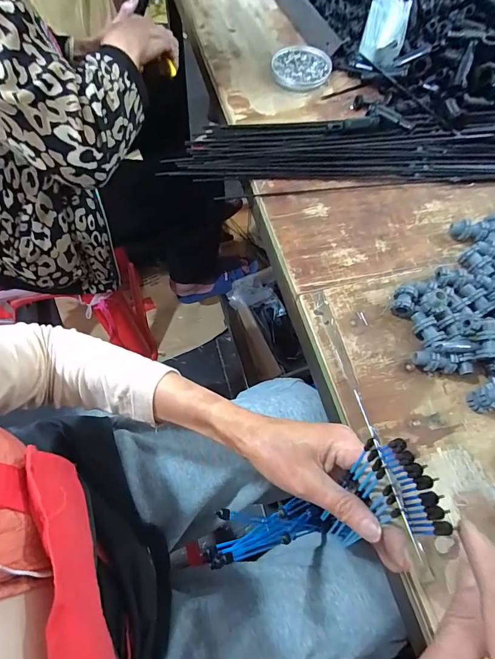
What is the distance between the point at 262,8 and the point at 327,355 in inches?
25.58

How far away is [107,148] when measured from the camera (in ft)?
1.538

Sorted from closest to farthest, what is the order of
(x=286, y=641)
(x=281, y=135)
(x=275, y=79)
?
(x=286, y=641)
(x=281, y=135)
(x=275, y=79)

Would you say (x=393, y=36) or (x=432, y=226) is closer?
(x=432, y=226)

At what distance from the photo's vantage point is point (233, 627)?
359 millimetres

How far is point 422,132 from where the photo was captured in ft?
1.827

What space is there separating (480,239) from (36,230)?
643 mm

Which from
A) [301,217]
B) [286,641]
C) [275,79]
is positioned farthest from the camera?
[275,79]

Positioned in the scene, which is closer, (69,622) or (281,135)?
(69,622)

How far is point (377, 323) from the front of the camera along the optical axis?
434 mm

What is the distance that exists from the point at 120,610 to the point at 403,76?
2.531 feet

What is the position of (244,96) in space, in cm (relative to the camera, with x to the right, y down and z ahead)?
(-0.9, -34.4, 60.0)

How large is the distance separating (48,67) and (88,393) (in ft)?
1.179

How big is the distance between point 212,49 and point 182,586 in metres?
0.800

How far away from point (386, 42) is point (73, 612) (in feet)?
2.603

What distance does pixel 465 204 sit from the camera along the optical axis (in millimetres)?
525

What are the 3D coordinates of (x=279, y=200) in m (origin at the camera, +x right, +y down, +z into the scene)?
(0.039, -0.164, 0.509)

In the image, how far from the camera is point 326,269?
463mm

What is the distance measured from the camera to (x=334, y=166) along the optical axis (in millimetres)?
532

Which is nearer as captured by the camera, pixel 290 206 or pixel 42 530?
pixel 42 530

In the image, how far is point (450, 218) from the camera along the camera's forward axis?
0.514m

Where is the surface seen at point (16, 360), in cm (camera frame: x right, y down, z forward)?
(-20.0, 2.7, 30.6)

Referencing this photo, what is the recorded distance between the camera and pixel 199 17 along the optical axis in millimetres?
687
